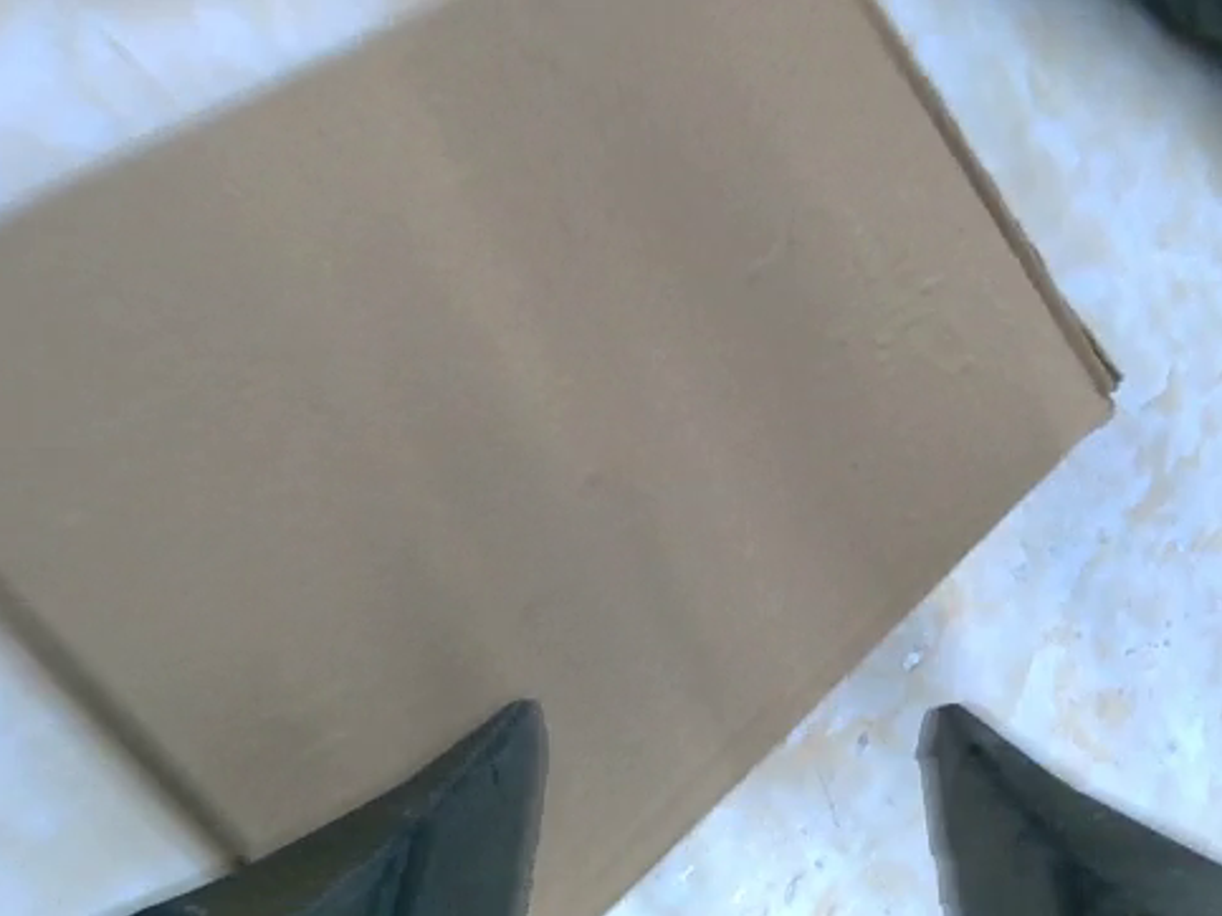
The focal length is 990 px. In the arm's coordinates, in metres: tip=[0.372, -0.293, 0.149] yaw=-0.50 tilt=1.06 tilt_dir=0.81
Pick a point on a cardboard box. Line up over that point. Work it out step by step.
Cardboard box: pixel (583, 355)
Going straight down, the gripper lands at: (601, 732)
Error right in the picture ≈ -0.007 m
Error up in the picture ≈ 0.086 m
Picture right, in the arm's axes = (cos(yaw), sin(yaw)) = (cos(-0.50), sin(-0.50)) = (0.878, -0.479)
Picture up, in the arm's axes = (-sin(yaw), cos(yaw)) = (0.479, 0.878)
Move = error right * picture right + error up * picture up = -0.007 * (0.878, -0.479) + 0.086 * (0.479, 0.878) = (0.035, 0.079) m
Goal = tip + move = (0.372, -0.293) + (0.035, 0.079) = (0.407, -0.214) m
Length of the move = sqrt(0.035^2 + 0.079^2) = 0.086 m
Lined up already (within 0.02 m)? 0.086 >= 0.02, so no
